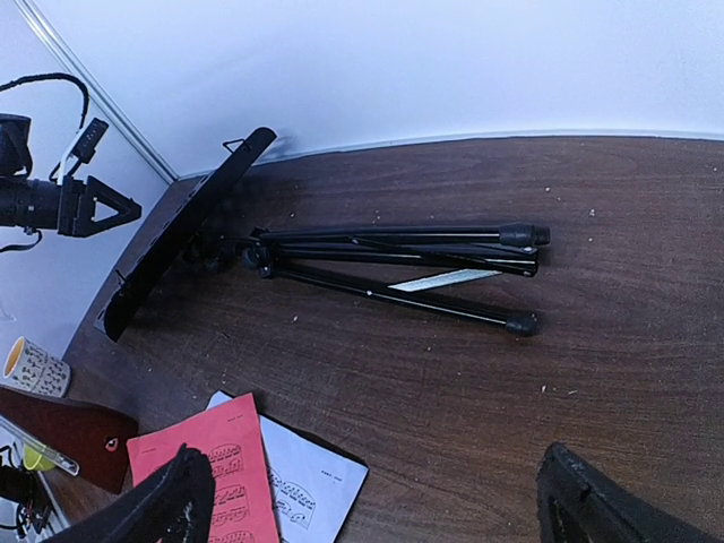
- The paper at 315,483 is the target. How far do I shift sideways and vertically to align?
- Left by 4.7 centimeters / down by 19.6 centimeters
